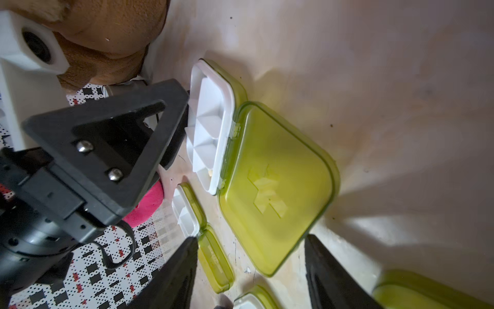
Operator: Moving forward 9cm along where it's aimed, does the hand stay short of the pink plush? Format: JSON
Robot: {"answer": true}
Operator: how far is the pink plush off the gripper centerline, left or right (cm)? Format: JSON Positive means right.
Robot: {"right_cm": -19.3}
